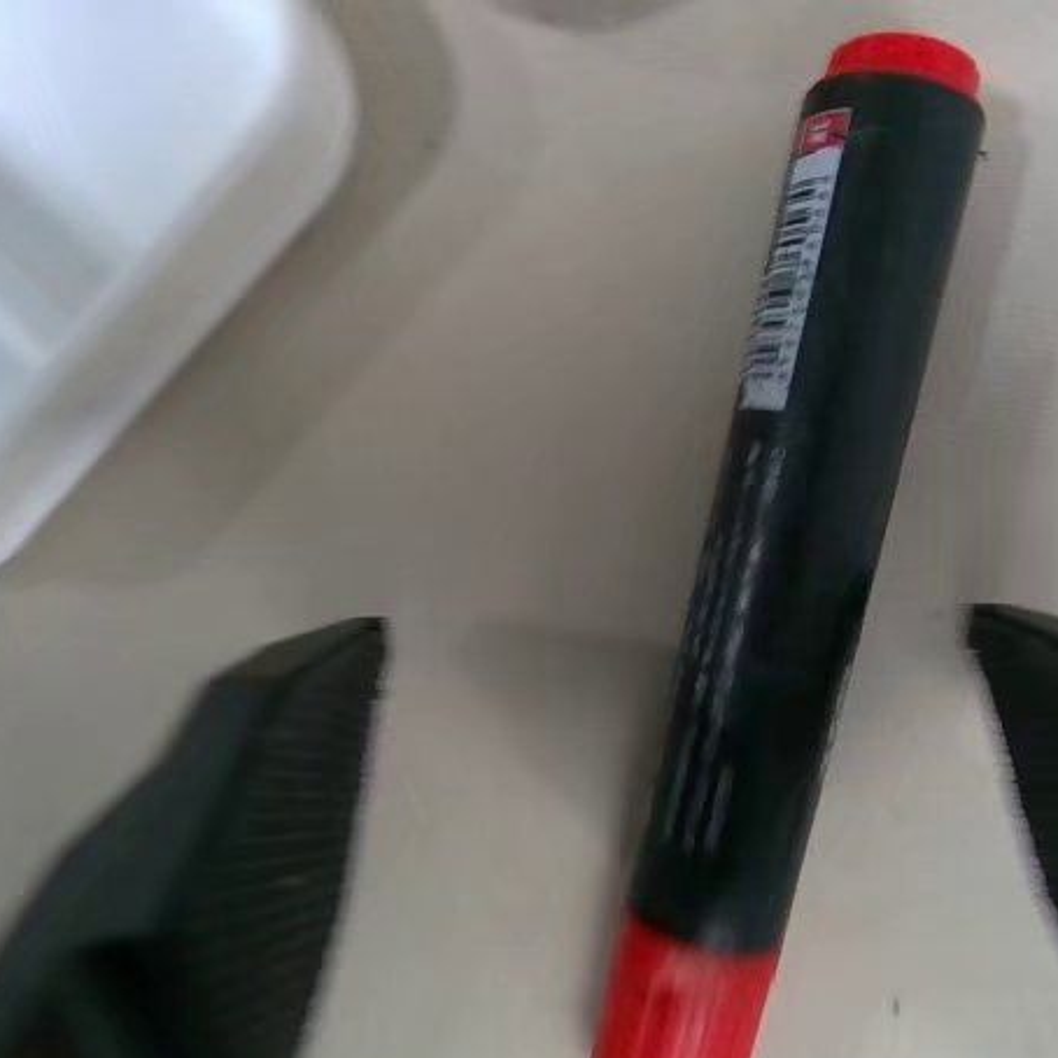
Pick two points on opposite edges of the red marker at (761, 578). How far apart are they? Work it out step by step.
True size ≈ 1.7 cm
Opposite edges: (699, 563), (866, 604)
Apparent size = √((866 - 699)² + (604 - 563)²) = 172 px
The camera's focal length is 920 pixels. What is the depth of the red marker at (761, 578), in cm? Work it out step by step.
Distance = focal length · true size / apparent size = 920 · 1.7 / 172 = 9.1 cm
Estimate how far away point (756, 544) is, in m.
0.090
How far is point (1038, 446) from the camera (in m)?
0.101
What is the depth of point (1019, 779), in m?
0.087
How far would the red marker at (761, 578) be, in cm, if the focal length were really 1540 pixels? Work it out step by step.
Distance = focal length · true size / apparent size = 1540 · 1.7 / 172 = 15.2 cm
